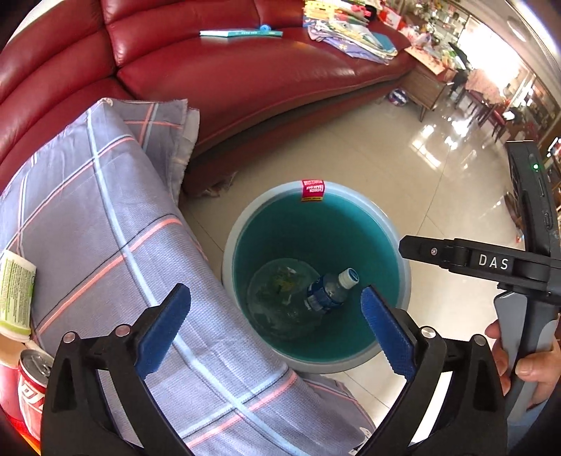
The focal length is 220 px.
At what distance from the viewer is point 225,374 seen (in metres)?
0.127

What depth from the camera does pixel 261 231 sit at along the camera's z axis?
0.308 meters

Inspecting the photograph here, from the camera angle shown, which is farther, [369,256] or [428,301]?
[428,301]

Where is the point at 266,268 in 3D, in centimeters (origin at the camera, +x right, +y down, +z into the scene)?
(-1.6, 8.9, 47.2)

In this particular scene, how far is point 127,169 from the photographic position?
0.189 m

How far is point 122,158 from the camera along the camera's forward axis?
0.639 ft

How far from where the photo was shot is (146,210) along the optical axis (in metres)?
0.173

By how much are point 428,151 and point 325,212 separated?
1365 millimetres

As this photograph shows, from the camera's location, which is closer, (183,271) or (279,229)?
(183,271)

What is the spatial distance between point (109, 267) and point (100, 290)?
23 mm

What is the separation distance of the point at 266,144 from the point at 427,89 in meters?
1.474

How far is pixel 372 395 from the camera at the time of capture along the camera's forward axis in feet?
1.674

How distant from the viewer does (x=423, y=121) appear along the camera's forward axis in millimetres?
1338

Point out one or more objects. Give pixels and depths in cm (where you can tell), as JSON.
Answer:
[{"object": "cola can", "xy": [30, 386]}, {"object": "teal bin", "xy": [374, 251], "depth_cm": 30.0}]

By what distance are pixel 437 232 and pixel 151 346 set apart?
3.725 feet

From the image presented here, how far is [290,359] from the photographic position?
0.597ft

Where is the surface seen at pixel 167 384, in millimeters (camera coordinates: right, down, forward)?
(-80, 118, 115)

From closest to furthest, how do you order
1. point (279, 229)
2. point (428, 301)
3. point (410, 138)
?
point (279, 229), point (428, 301), point (410, 138)
